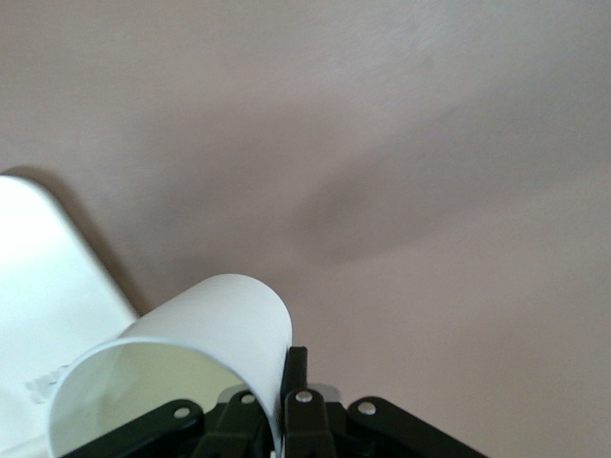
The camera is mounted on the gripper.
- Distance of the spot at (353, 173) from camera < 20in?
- yes
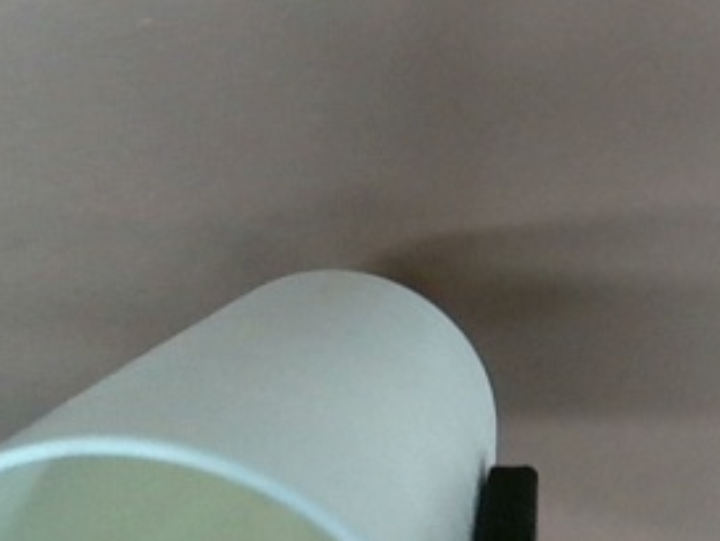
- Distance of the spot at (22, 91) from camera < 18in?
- yes
